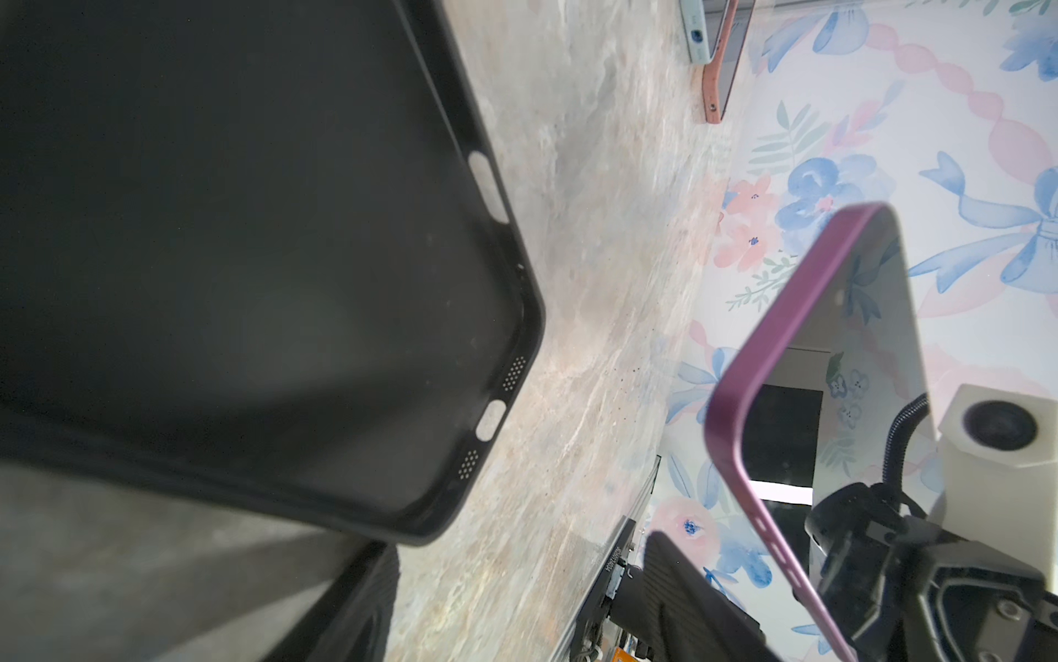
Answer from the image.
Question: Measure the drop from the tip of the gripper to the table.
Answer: The fingertips are 2.9 centimeters off the table.

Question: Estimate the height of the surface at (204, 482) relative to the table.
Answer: Measured up from the table, the surface at (204, 482) is at 0.0 centimeters.

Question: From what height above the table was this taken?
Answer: The lens's height over the table is 6.3 centimeters.

